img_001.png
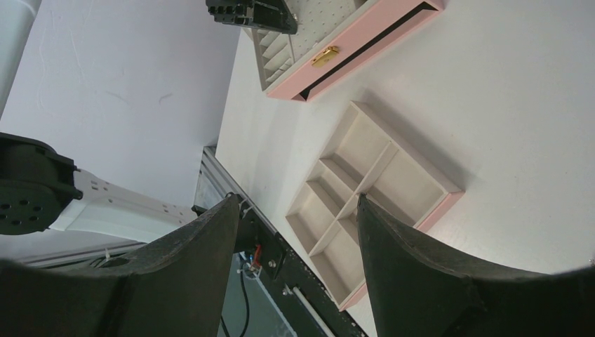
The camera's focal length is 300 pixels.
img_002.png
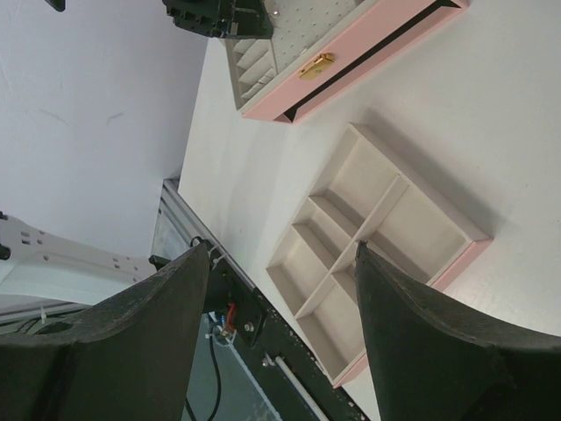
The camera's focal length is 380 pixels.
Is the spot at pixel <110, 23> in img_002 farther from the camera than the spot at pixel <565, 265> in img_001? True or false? True.
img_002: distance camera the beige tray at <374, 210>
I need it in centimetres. 34.9
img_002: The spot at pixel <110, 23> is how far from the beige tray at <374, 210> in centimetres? 52.9
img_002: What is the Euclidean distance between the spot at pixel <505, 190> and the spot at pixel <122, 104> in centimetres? 62.5
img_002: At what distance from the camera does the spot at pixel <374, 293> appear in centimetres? 11.7
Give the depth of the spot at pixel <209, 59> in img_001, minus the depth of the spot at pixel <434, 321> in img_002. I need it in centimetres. 61.8
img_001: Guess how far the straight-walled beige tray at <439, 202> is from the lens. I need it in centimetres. 29.0
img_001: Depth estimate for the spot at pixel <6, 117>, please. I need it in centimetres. 54.2
